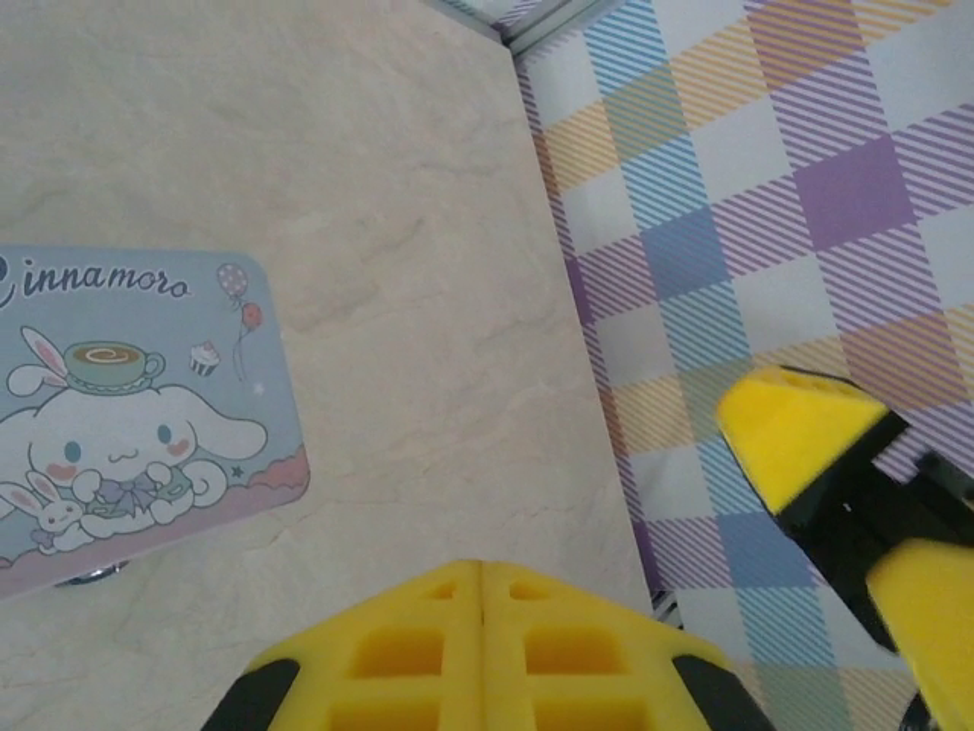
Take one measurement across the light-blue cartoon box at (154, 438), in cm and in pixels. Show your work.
True size ≈ 12.8 cm
Edge pixels: (154, 252), (154, 545)
Size in the image = 545 - 252 = 293 px
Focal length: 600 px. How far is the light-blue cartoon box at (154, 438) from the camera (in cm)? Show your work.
Depth = focal length · true size / size in the image = 600 · 12.8 / 293 = 26.2 cm
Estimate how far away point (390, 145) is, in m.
0.526
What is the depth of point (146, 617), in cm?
30.0
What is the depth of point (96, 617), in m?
0.284
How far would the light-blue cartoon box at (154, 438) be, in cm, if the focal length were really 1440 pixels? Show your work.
Depth = focal length · true size / size in the image = 1440 · 12.8 / 293 = 62.9 cm
